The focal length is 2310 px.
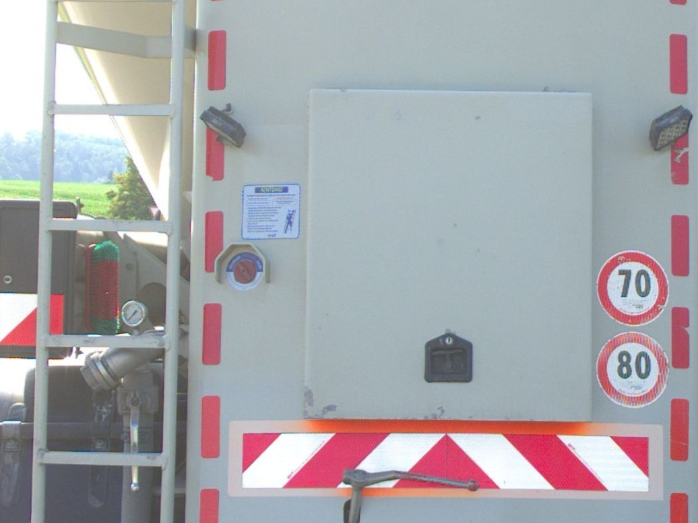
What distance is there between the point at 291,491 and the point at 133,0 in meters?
1.63

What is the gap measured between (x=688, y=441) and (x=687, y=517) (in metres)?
0.20

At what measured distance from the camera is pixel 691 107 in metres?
6.06

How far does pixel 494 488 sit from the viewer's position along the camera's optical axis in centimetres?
585

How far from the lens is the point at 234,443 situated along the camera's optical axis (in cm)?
598

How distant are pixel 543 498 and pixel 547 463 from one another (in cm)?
9

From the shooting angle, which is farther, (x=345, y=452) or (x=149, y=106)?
(x=149, y=106)

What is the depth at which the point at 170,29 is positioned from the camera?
6.62 m

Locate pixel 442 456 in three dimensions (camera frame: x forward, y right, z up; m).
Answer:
(5.84, 0.24, -0.49)

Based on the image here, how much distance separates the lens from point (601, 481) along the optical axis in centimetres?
586

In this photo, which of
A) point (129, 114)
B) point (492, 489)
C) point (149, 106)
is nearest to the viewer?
point (492, 489)

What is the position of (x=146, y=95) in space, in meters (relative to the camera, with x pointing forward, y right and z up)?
(7.08, -0.62, 0.50)

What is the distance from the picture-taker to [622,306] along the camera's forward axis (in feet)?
19.4

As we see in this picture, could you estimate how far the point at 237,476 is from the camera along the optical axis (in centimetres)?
606

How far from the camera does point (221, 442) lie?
5.96m

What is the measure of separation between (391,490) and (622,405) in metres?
0.63

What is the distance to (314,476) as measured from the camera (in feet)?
19.3

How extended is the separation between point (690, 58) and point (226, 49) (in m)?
1.24

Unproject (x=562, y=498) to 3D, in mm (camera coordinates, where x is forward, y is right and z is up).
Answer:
(5853, 545, -599)

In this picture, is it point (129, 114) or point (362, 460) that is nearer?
point (362, 460)

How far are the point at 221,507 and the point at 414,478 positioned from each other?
0.51 m

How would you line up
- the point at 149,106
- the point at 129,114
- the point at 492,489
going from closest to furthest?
the point at 492,489, the point at 129,114, the point at 149,106

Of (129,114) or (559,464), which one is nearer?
(559,464)
